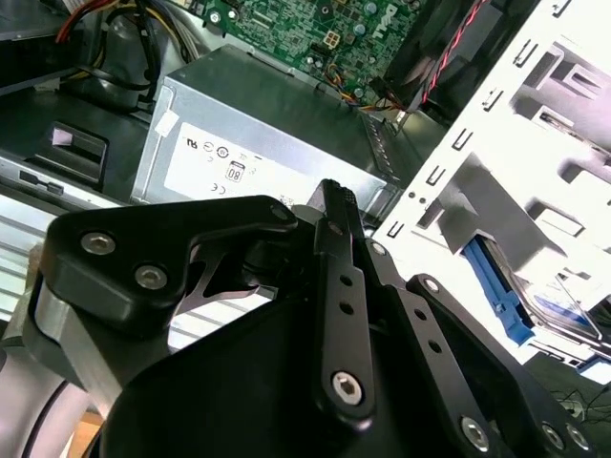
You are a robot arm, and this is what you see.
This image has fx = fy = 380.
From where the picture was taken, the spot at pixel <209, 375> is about six centimetres away.
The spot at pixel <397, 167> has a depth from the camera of twenty-four centimetres.
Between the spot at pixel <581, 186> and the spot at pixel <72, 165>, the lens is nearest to the spot at pixel <72, 165>.
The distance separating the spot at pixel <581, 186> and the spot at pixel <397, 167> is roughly twenty-four centimetres.
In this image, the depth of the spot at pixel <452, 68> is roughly eighteen centimetres.
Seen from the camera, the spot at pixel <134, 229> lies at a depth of eight centimetres.
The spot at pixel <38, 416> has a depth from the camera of thirty-seven centimetres.
